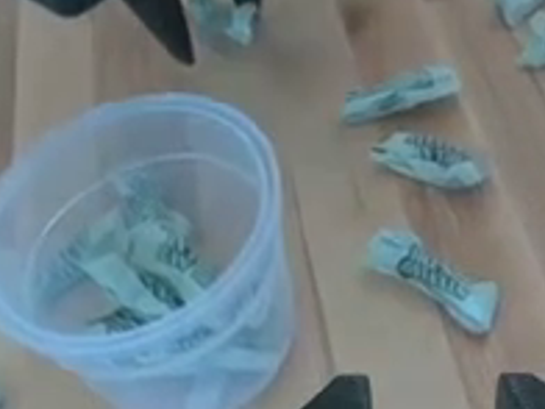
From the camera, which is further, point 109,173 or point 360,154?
point 360,154

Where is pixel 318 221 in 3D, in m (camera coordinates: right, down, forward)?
(0.020, 0.008, 0.392)

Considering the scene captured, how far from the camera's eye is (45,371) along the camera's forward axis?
1.235 feet

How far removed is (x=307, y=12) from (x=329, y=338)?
0.667 feet

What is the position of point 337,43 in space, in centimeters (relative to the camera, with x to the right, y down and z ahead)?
(3.4, -8.1, 46.3)

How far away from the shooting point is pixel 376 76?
1.448ft

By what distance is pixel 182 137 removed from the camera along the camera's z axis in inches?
13.42

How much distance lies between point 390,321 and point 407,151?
0.081 metres

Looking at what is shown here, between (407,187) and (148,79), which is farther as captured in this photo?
(148,79)

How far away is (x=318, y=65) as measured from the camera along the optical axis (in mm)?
456

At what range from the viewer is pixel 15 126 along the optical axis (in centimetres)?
48.1

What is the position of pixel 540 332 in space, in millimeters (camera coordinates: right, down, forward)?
(101, 48, 331)

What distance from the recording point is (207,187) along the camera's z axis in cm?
34.9

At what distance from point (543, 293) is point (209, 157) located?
0.452ft

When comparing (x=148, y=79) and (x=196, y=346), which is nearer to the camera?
(x=196, y=346)

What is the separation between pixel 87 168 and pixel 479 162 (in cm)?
16.6

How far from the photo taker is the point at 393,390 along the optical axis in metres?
0.331

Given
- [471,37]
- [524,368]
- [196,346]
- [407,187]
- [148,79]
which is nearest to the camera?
[196,346]

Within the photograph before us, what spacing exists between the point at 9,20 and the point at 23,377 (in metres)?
0.248

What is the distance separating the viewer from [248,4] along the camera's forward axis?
48.0 cm

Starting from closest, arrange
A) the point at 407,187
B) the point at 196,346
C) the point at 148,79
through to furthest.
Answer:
the point at 196,346
the point at 407,187
the point at 148,79

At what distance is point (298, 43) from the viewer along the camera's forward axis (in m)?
0.470

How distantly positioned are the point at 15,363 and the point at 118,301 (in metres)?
0.087
